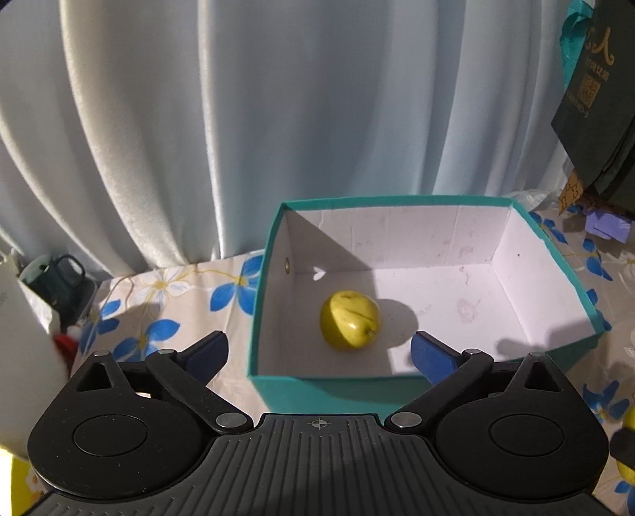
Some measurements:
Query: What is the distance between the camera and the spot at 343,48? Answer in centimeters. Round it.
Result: 28 cm from the camera.
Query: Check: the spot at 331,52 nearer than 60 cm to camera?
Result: Yes.
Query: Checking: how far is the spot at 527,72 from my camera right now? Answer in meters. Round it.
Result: Approximately 0.30 m.
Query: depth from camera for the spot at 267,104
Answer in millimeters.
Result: It's about 295 mm away.
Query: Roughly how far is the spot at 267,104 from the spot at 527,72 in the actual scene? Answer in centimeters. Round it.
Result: Around 40 cm, point to point.
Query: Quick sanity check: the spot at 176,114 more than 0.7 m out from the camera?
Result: No.
